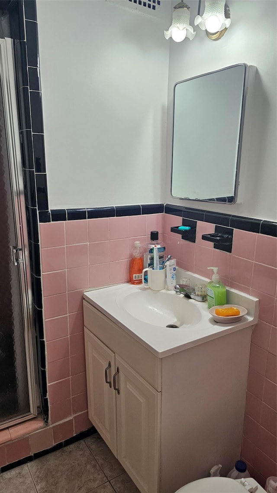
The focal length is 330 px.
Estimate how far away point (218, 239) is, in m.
1.374
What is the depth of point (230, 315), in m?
1.243
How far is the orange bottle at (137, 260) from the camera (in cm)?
165.3
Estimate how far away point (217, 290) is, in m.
1.358
